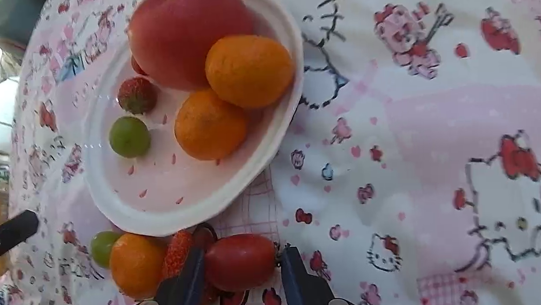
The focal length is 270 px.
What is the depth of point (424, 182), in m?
0.100
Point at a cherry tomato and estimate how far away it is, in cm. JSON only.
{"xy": [239, 262], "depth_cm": 12.8}
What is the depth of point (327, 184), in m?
0.132
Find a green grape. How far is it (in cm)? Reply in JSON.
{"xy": [102, 247], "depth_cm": 17.5}
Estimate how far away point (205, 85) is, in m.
0.159
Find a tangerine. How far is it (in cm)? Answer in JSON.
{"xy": [137, 264], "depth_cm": 15.0}
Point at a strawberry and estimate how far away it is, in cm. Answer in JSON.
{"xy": [177, 249], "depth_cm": 13.7}
